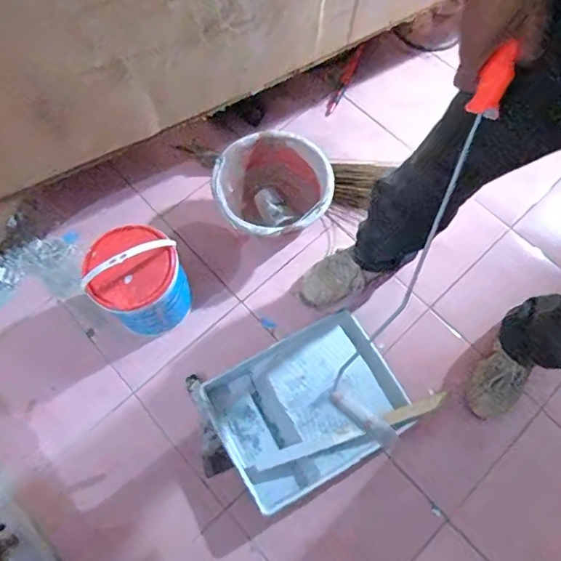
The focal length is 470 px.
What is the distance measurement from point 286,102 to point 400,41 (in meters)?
0.410

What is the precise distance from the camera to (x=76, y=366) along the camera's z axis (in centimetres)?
100.4

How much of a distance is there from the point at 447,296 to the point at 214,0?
2.491ft

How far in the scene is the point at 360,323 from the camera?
997mm

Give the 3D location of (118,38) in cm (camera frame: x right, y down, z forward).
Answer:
(-25.5, -38.1, 73.9)

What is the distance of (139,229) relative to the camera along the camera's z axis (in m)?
0.914

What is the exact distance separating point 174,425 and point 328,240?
1.727ft

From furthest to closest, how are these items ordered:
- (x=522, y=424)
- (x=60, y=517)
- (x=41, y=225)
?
(x=41, y=225) → (x=522, y=424) → (x=60, y=517)

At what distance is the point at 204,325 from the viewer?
3.370 feet

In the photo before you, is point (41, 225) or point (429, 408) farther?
point (41, 225)

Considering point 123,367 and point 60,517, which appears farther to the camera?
point 123,367

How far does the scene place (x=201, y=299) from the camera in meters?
1.052

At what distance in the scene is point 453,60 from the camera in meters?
1.371

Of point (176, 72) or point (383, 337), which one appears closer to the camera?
point (176, 72)

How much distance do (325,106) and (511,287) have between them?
659mm

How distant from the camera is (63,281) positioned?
106.1 cm

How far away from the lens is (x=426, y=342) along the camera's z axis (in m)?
1.030

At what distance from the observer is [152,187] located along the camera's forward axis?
115.9 cm

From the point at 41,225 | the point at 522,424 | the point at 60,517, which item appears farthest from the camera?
the point at 41,225

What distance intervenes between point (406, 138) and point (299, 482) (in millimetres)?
975

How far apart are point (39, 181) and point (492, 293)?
989 mm

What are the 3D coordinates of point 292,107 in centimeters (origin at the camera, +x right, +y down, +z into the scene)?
(3.2, -45.6, 123.9)

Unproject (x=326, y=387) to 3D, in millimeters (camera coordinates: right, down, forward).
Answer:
(93, 217, 948)
